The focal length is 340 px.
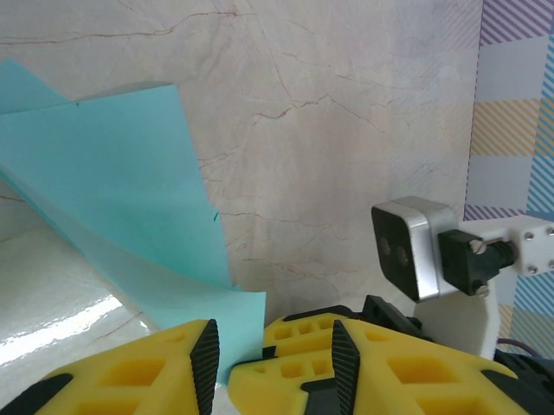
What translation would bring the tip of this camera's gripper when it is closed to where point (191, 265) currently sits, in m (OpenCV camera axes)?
(-0.036, -0.010, 0.058)

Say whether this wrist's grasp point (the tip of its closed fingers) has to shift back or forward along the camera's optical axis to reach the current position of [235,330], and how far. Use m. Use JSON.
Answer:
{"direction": "forward", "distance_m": 0.062}

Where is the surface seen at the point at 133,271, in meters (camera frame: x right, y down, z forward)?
(-0.053, 0.024, 0.131)

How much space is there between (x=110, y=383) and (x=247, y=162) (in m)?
0.120

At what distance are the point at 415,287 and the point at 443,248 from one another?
22 millimetres

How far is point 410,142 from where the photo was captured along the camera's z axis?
1.084 feet

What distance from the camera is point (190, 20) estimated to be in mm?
135

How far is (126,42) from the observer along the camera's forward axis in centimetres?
11.8

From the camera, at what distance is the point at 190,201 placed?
0.480 ft

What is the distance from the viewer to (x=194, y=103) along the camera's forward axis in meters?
0.142

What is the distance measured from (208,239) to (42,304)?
0.068 m

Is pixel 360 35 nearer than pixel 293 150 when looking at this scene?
No

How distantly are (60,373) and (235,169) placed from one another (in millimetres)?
114

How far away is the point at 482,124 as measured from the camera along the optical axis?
21.58 inches

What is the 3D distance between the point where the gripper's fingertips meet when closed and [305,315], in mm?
98

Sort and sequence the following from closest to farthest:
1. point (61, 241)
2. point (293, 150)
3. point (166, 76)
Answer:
point (61, 241), point (166, 76), point (293, 150)

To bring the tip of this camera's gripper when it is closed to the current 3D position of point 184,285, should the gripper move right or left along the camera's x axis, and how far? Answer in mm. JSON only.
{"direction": "left", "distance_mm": 39}

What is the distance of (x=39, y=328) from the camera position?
10.9cm

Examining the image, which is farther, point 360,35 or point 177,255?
point 360,35

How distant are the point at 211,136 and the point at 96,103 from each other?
50mm

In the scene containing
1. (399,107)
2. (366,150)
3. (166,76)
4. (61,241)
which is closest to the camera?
(61,241)

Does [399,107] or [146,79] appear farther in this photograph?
[399,107]

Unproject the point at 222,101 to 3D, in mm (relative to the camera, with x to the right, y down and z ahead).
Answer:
(-22, -48, 152)

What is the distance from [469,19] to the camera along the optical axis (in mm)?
432

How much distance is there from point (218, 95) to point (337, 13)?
0.114 meters

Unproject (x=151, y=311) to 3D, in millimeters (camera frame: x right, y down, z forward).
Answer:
(-49, 42, 139)

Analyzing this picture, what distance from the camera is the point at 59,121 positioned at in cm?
10.6
